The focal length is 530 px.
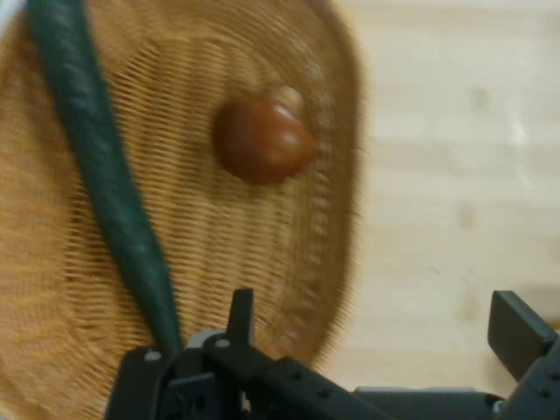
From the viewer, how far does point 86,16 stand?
0.354 m

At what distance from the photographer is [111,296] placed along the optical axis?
39.8 centimetres

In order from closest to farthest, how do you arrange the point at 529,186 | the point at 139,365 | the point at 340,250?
the point at 139,365
the point at 340,250
the point at 529,186

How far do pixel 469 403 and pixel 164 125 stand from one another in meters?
0.355

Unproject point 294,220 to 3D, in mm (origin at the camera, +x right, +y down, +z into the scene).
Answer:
(11, 9, 404)

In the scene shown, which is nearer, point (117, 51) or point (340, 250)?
point (340, 250)

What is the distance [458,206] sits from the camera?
0.416 m

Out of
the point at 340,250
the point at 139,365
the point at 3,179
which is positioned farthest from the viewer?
the point at 3,179

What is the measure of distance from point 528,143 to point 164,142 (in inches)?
11.37

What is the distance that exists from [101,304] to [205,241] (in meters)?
0.090

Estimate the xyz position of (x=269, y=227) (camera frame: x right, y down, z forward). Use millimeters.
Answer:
(-9, 14, 406)

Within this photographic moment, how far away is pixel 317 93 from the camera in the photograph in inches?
15.61

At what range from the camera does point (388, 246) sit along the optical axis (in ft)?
1.345

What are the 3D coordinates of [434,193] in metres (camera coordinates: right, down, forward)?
(0.121, -0.012, 0.417)

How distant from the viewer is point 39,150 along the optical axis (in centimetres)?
40.3

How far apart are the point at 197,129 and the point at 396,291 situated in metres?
0.200

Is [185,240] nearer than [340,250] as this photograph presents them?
No

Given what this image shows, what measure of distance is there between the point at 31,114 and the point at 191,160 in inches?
4.74

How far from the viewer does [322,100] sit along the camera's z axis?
391 millimetres

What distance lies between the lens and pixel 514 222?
0.415m

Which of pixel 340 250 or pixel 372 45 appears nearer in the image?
pixel 340 250

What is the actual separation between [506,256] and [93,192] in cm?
30.9

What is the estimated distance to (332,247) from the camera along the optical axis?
1.199ft
